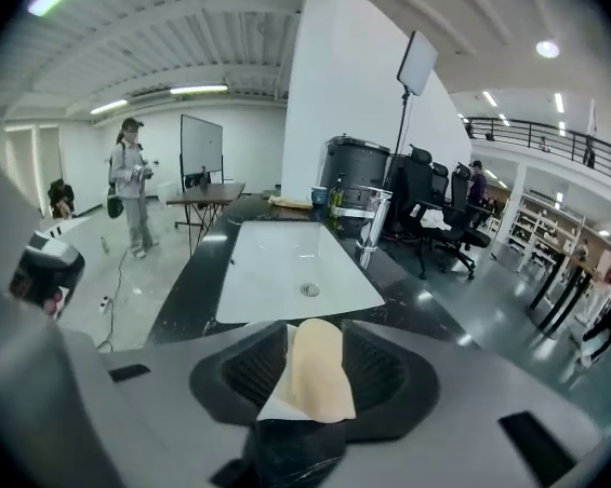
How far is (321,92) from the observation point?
97.1 centimetres

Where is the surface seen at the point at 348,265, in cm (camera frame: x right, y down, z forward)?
(11.4, 5.6, 42.0)

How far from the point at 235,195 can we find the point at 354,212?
4.617 ft

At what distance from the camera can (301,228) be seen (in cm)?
58.6

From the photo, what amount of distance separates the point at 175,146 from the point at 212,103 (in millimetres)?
1523

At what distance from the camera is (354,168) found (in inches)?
53.53

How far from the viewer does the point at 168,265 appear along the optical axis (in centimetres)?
147.1

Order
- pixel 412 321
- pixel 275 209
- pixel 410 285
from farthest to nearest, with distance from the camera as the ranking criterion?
1. pixel 275 209
2. pixel 410 285
3. pixel 412 321

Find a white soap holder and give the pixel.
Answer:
(273, 406)

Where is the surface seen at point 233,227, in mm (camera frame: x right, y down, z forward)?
(-232, -53, 499)

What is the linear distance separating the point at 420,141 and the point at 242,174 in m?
4.206

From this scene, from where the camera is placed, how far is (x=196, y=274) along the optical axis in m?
0.283

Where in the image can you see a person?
(133,187)

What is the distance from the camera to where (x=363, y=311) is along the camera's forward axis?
0.255 metres

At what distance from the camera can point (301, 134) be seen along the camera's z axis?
1.131 meters

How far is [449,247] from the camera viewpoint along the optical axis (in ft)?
5.664

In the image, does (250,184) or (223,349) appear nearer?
(223,349)

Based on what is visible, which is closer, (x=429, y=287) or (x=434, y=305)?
(x=434, y=305)

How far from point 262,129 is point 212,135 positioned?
179.9 centimetres
